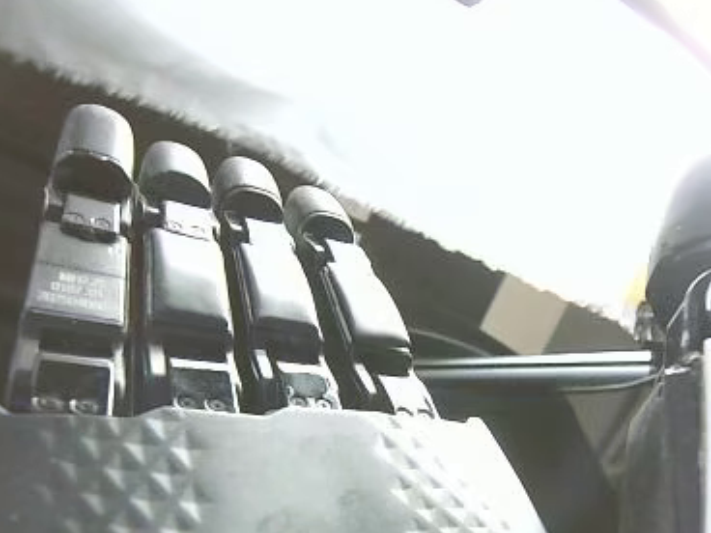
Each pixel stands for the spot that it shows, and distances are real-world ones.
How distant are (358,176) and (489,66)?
0.13m

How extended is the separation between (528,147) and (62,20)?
0.33 m

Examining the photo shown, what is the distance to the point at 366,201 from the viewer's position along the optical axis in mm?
538

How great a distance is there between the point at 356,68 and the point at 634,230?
271 mm

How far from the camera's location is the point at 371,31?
0.50 meters

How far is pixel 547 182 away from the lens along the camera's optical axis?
539mm

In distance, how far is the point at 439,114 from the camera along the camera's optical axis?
1.717ft

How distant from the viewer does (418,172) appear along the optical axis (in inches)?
21.04

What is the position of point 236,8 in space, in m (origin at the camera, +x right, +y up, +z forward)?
(-0.078, 0.172, 0.485)

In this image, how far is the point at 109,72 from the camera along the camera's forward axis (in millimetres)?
478

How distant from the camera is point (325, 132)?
1.719 feet

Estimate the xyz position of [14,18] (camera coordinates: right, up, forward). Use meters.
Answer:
(-0.205, 0.147, 0.444)

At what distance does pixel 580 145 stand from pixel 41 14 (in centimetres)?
38.8

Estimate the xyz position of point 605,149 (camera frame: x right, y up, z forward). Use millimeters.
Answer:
(207, 97, 537)

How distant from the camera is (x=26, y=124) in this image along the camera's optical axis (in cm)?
79.1

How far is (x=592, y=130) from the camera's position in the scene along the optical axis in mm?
532
